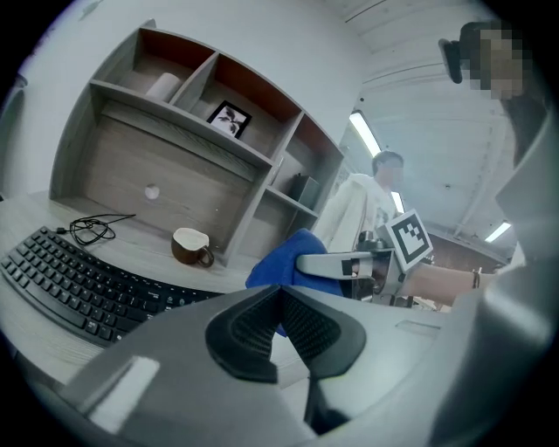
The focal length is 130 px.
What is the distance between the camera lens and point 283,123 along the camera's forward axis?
435mm

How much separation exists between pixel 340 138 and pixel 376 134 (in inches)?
79.40

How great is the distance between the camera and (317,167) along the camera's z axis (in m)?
0.579

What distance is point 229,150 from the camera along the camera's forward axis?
1.206ft

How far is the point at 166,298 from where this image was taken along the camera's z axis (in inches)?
6.01

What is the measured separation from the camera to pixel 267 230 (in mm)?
563

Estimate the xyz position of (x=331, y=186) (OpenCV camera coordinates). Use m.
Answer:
(0.210, -0.142, 0.492)

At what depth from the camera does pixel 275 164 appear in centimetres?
35.5

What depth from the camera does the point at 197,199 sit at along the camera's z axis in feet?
1.318

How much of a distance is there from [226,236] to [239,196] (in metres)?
0.157

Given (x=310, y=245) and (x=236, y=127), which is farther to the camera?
(x=236, y=127)

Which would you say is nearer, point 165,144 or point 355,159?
point 165,144

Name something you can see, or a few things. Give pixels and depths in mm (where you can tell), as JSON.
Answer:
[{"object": "cloth", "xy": [284, 267], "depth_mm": 182}, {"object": "keyboard", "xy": [79, 284]}]

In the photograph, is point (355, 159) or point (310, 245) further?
point (355, 159)

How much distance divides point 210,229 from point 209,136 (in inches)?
12.07

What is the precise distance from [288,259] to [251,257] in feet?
1.281

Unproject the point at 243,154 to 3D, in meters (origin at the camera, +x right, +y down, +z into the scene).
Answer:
(-0.106, -0.202, 0.363)

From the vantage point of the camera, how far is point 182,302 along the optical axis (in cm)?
16.6
